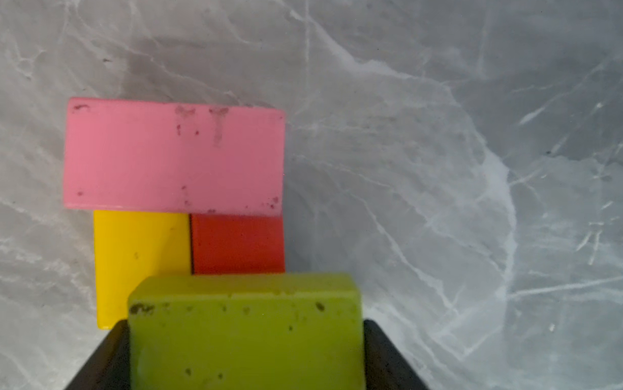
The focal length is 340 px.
* **farther item, point 321,209 vs point 563,337:** point 563,337
* **point 325,261 z-depth:** 135 millimetres
* **depth reading for point 400,250:** 141 millimetres
* **sensor-to-point 302,387 distance:** 92 millimetres
* **farther target (point 28,200, point 396,303):** point 396,303
* **point 302,387–point 396,303 distance:** 61 millimetres
* **distance from point 321,209 to point 563,337:** 106 millimetres
